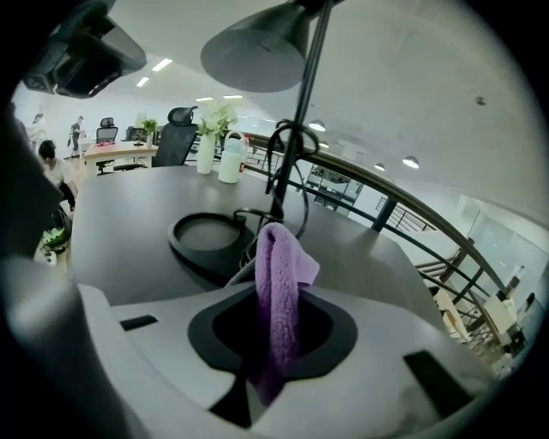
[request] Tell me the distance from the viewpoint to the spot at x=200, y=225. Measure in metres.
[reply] Approximately 0.236 m.
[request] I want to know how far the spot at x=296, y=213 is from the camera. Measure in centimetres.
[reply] 45.5 cm.
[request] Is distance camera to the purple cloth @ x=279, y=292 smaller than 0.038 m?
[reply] Nope.
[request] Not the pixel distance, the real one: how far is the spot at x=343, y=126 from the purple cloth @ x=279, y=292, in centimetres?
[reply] My estimate is 565.9 cm.
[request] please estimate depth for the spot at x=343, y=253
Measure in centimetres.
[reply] The camera is 31.3 cm from the spot at x=343, y=253.
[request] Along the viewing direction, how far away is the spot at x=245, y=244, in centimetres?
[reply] Estimated at 22.0 cm.
